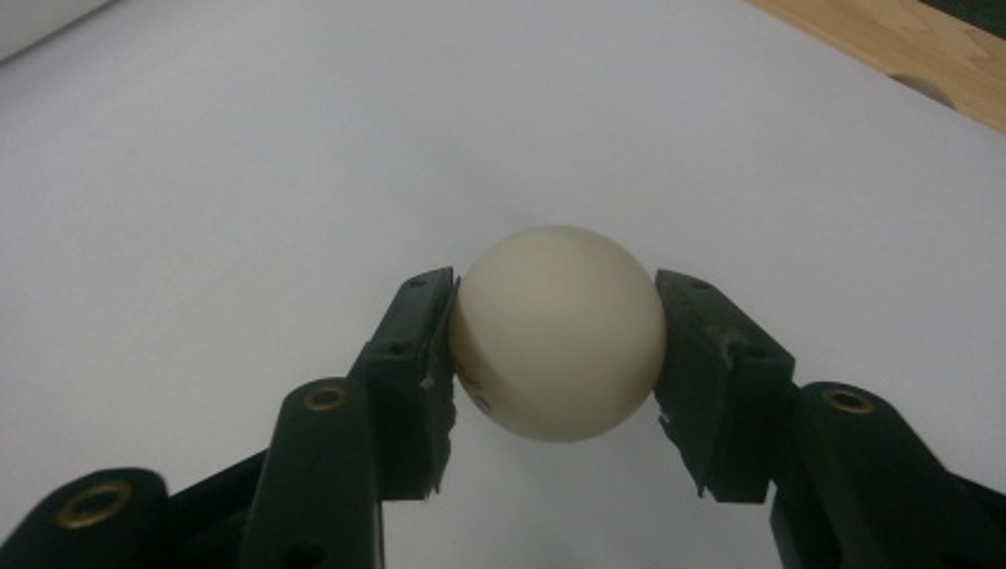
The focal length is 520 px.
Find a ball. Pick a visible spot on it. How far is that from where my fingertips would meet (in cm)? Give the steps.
Where the fingertips would meet: pixel (542, 314), depth ≈ 11.2 cm
Ball: pixel (556, 335), depth ≈ 7.1 cm
Ahead = object depth - fingertip depth = 7.1 - 11.2 = -4.1 cm
Right of the fingertips ≈ -0.1 cm
Down from the fingertips ≈ 0.1 cm
Straight-line distance = √(ahead² + right² + down²) = √((-4.1)² + (-0.1)² + 0.1²) = 4.1 cm
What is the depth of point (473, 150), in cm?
25.1
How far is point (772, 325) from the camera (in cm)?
21.4
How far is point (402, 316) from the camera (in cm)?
7.4
